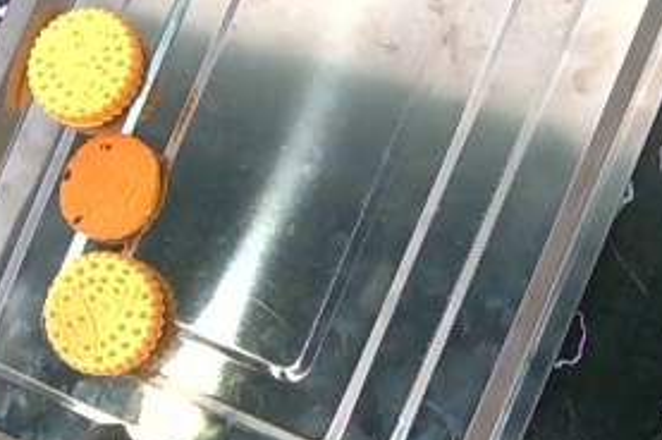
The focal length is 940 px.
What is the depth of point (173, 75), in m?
0.378
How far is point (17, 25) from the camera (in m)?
0.380
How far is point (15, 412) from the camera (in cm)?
37.7
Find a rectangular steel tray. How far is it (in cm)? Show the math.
Pixel: (397, 127)
Edge pixels: (10, 8), (596, 255)
Apparent size = sqrt((596 - 10)**2 + (255 - 8)**2) = 636 px
Physical size ~ 25.6 cm
Distance = focal length * physical size / apparent size = 940 * 25.6 / 636 = 37.8 cm
